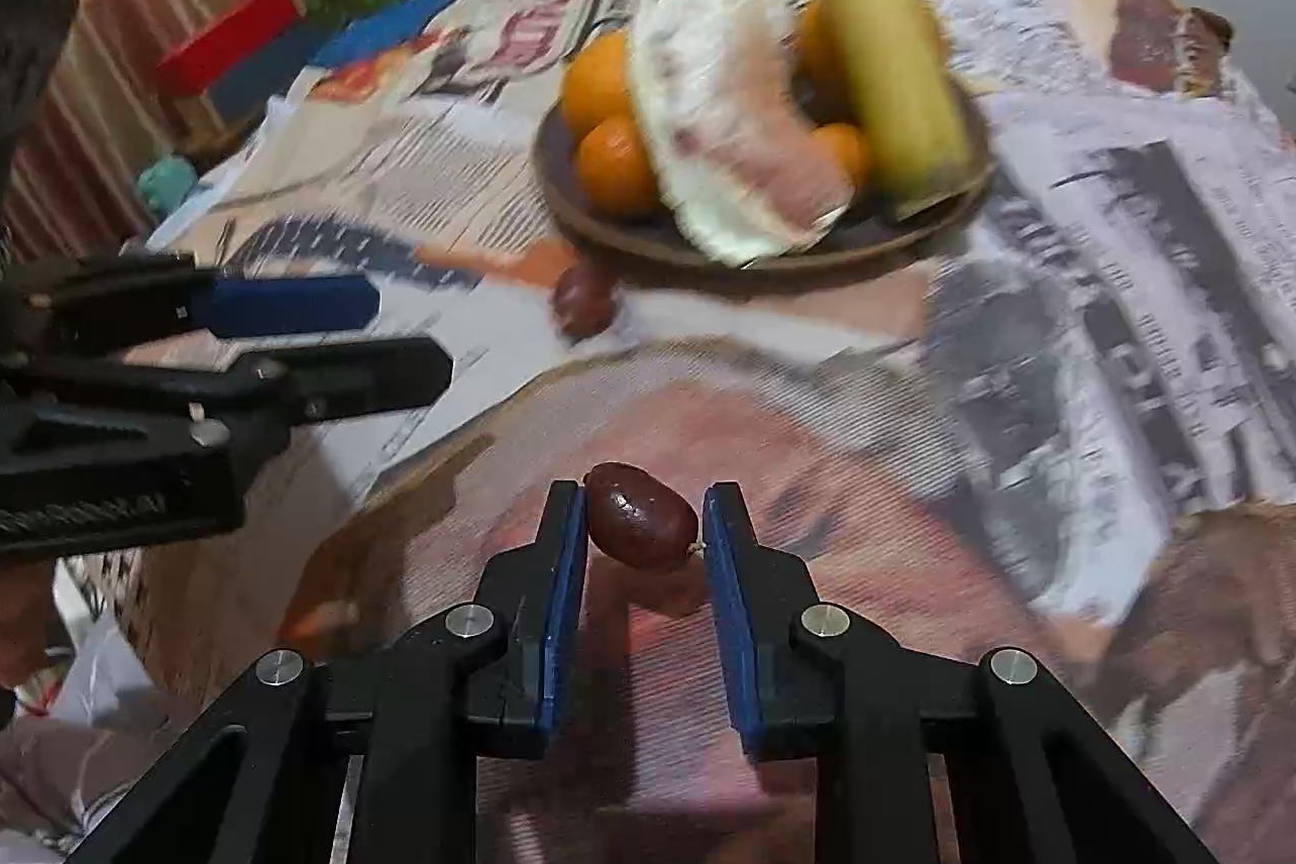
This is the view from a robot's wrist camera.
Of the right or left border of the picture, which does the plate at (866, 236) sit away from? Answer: Left.
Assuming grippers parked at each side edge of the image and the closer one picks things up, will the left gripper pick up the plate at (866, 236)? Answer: No.
